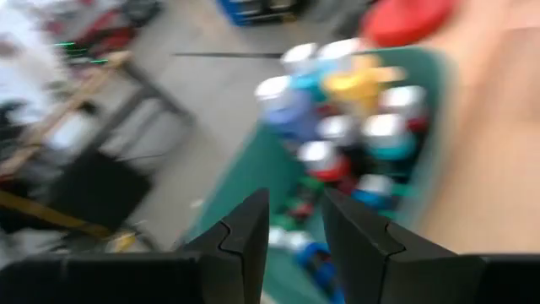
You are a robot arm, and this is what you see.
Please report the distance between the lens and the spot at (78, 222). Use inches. 79.9
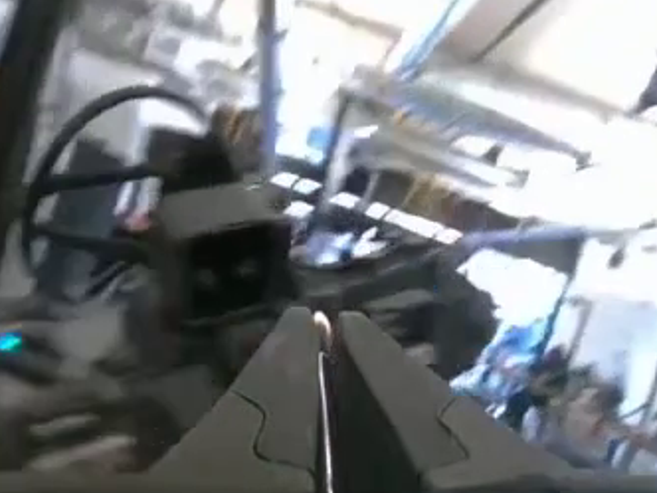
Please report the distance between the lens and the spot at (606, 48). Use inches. 157.6
